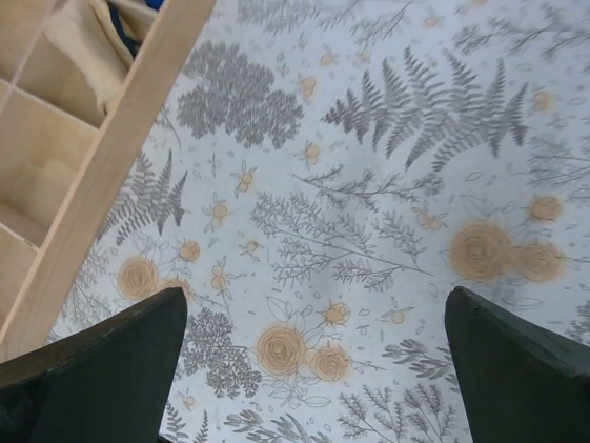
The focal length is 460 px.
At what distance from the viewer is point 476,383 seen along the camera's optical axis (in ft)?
0.38

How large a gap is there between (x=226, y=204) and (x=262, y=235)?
43 millimetres

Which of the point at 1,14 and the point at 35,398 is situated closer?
the point at 35,398

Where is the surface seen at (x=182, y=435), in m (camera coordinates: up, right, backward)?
(-0.179, -0.094, -0.377)

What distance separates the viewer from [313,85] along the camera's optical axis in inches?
15.21

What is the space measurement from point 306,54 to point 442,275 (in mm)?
216

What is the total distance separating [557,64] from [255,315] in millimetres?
302

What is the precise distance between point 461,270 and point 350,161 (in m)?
0.12

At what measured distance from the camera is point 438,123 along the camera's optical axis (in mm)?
352

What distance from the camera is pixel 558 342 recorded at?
0.09m

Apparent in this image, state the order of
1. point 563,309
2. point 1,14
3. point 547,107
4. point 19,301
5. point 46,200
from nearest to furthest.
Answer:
point 563,309, point 547,107, point 19,301, point 46,200, point 1,14

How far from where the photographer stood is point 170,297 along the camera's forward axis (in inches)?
5.38

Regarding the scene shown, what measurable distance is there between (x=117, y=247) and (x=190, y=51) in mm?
192

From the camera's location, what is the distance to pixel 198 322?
38.7cm

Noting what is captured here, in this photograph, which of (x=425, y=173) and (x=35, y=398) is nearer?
(x=35, y=398)

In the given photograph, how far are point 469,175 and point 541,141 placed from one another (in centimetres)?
5.6

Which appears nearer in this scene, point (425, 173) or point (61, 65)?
point (425, 173)

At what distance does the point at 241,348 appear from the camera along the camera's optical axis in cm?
37.3

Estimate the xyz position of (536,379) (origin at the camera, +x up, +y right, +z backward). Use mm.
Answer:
(-30, 46, -83)

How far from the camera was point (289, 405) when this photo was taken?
355mm

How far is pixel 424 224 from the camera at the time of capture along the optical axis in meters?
0.34

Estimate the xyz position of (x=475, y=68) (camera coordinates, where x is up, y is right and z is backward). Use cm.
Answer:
(11.8, 14.0, -34.9)

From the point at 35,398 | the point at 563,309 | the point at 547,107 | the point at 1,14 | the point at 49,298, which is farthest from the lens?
the point at 1,14
